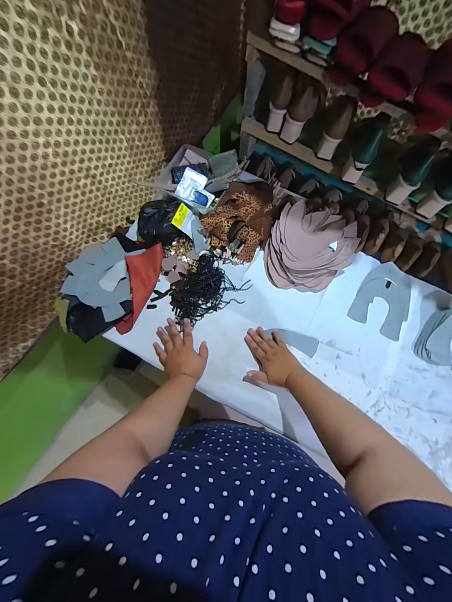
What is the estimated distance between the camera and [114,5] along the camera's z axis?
0.455 metres

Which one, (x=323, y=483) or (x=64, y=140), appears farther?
(x=64, y=140)

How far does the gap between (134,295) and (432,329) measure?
2.718ft

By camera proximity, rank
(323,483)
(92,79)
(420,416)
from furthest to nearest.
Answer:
1. (420,416)
2. (92,79)
3. (323,483)

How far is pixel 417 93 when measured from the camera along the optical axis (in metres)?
0.437

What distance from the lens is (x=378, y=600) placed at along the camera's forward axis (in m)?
0.162

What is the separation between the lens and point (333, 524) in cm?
21.6

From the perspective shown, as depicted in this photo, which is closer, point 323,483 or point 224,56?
point 323,483

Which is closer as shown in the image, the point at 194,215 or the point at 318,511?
the point at 318,511

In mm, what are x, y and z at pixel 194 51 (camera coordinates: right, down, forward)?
(-90, -722, 677)

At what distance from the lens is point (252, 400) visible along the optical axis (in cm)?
59.4

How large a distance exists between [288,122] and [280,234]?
0.311m

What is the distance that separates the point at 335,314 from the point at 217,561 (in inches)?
24.12

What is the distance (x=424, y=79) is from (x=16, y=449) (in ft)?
5.492

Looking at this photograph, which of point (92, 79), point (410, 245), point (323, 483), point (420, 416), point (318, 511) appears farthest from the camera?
point (410, 245)

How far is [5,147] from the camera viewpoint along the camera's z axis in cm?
42.3

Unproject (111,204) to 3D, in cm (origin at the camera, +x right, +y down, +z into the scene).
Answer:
(-35.1, -29.7, 72.1)

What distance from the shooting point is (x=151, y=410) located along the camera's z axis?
0.410m

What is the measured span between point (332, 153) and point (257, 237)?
0.316 meters

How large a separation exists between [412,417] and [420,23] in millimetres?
1012

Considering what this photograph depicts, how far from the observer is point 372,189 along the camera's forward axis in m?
0.686

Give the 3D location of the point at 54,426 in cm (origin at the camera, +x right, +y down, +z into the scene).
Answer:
(-84.8, 62.4, 116.2)

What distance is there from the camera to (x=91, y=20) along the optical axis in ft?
1.437
